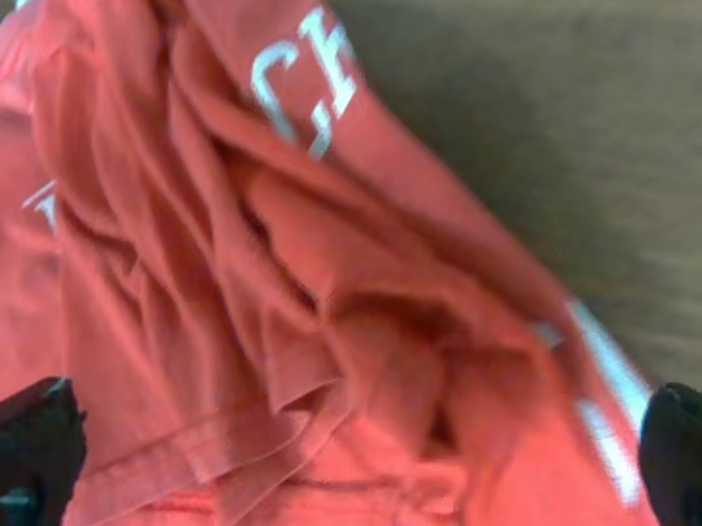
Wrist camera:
Is the fabric at pixel (161, 224) inside 3.6 inches of the manipulator's finger tips?
Options: No | Yes
No
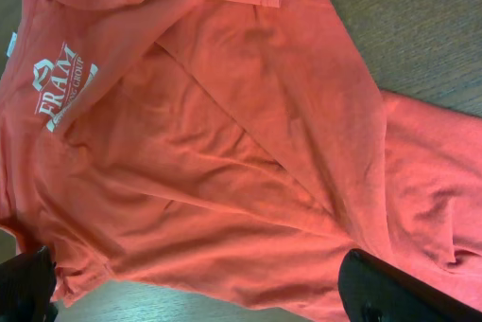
Is the fabric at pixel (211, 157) inside 4 inches of the manipulator's finger tips?
Options: Yes | No
No
